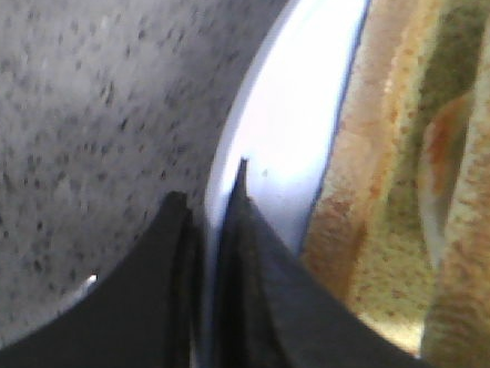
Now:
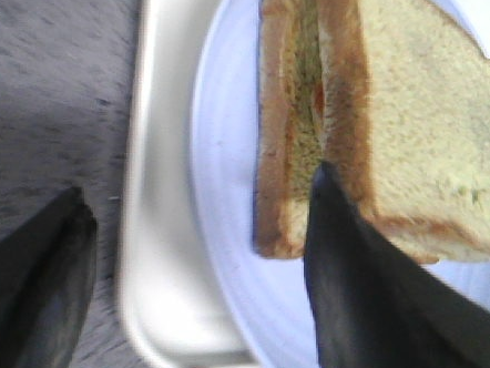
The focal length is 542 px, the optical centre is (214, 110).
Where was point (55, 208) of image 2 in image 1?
on the gripper
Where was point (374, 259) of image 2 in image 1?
on the gripper
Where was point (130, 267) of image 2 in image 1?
out of view
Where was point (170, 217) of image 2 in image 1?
out of view
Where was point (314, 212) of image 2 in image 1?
on the gripper
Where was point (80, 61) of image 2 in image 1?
out of view
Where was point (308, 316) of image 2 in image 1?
out of view
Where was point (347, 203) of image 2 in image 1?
on the gripper
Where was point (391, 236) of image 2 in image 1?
out of view
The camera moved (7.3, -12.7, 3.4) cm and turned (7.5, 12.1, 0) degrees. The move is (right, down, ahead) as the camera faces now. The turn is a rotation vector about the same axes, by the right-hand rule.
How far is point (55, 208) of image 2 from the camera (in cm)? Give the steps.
Same point in image 1: it moves with the camera, so can't triangulate
Depth by eye ≈ 10.4 cm
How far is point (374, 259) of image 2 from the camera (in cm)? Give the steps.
Same point in image 1: it moves with the camera, so can't triangulate
Depth by eye ≈ 8.9 cm
